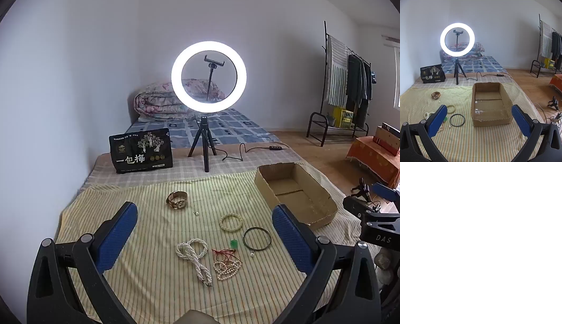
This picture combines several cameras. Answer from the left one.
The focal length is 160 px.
The camera sees the gold wristwatch located at (177, 200) at a depth of 46.8 centimeters.
The camera sees the small green stone located at (234, 243) at a depth of 33.5 centimeters.
The camera sees the spot at pixel (156, 277) at a depth of 25.9 centimeters.
